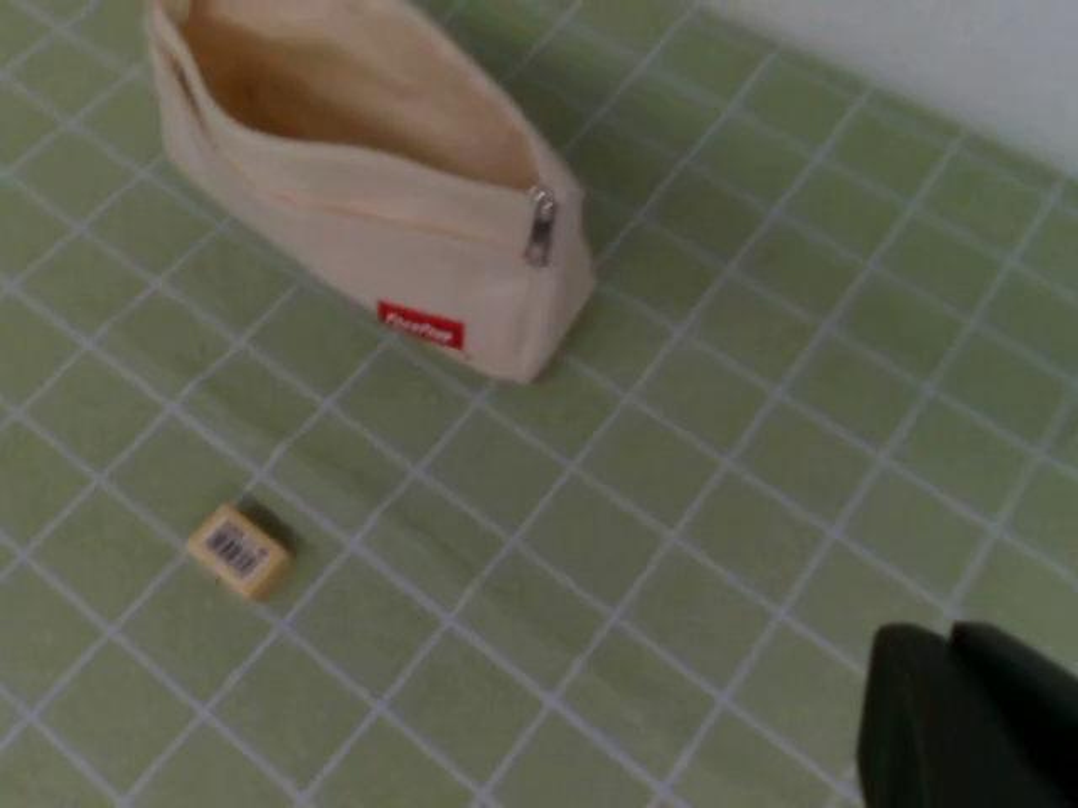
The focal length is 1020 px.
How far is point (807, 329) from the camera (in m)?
0.454
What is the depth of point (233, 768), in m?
0.364
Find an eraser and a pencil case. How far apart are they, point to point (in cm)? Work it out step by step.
Eraser: pixel (241, 552), depth ≈ 39.4 cm
Pencil case: pixel (362, 177), depth ≈ 36.4 cm
Gap across the image ≈ 14.7 cm
Depth gap = 39.4 - 36.4 = 3.0 cm
Straight-line distance = sqrt(gap across the image^2 + depth gap^2) = sqrt(14.7^2 + 3.0^2) = 15.0 cm
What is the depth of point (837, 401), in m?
0.437
